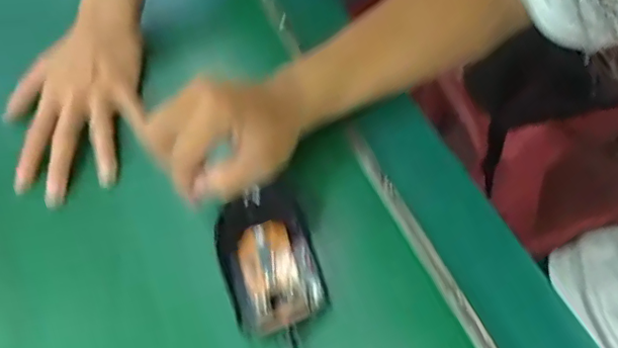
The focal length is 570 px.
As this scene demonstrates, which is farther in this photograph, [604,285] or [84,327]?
[84,327]

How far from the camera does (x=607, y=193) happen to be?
920mm

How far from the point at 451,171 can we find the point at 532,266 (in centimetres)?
9.3

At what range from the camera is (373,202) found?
442mm

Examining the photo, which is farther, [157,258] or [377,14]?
[157,258]

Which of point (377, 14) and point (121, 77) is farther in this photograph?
point (121, 77)

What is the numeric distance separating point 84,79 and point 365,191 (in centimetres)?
29.3

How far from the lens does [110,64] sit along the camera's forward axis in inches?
20.14

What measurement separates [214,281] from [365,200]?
0.835ft

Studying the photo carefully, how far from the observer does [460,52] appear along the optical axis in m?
0.445

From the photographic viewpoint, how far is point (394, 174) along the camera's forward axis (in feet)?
1.392

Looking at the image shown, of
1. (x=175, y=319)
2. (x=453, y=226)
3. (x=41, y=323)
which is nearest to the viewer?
(x=453, y=226)

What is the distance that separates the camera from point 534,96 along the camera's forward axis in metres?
0.703

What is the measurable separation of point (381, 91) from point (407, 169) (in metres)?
0.062

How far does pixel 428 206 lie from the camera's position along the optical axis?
42.2 centimetres

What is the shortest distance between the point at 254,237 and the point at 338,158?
0.285ft

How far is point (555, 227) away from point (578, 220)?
0.041 m

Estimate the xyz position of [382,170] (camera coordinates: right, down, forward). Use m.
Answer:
(0.056, -0.003, 0.429)

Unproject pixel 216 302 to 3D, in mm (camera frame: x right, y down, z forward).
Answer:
(-101, 142, 634)

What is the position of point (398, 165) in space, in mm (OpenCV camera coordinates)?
(68, -7, 429)

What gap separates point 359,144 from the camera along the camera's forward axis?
1.420ft

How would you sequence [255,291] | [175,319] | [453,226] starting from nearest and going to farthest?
[255,291]
[453,226]
[175,319]

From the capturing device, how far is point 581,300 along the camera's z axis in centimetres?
49.3
